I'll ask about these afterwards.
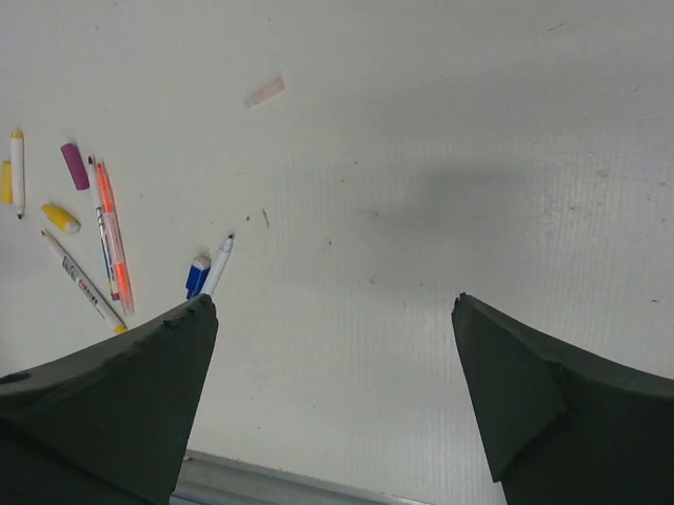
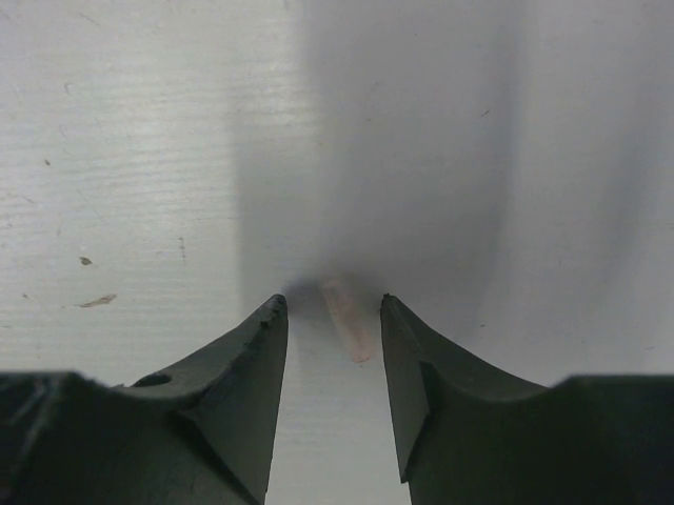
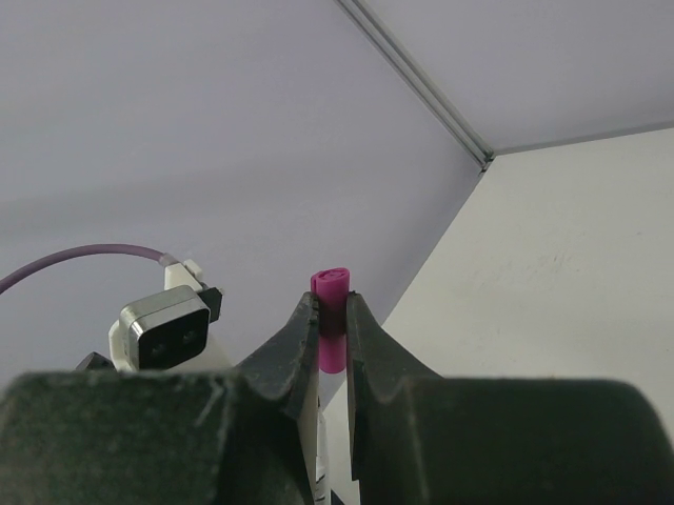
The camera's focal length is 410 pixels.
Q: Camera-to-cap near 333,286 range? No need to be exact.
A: About 0.14 m.
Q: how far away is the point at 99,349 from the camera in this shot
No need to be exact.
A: I'd say 0.64 m.
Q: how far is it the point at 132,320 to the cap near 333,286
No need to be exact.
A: Somewhere around 0.13 m.
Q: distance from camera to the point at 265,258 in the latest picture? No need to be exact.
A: Approximately 0.74 m.
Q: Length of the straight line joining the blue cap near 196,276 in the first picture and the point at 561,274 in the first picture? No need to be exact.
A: It comes to 0.28 m.
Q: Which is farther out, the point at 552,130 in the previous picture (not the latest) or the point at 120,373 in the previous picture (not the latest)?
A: The point at 120,373 in the previous picture (not the latest) is more distant.
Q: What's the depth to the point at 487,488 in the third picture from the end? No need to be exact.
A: The depth is 0.31 m.
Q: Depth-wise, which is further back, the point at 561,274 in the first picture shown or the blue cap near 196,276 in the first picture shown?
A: The more distant is the blue cap near 196,276 in the first picture shown.
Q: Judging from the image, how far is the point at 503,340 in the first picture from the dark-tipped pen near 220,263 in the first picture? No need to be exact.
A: Best guess: 0.28 m.
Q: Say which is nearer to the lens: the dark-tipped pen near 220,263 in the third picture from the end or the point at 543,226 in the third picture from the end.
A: That would be the point at 543,226 in the third picture from the end.
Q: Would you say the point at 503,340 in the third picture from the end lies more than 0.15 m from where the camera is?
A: nope
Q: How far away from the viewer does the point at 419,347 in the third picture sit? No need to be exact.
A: About 0.65 m.
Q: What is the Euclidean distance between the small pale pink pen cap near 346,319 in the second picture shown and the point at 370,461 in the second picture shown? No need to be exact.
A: It's about 0.07 m.
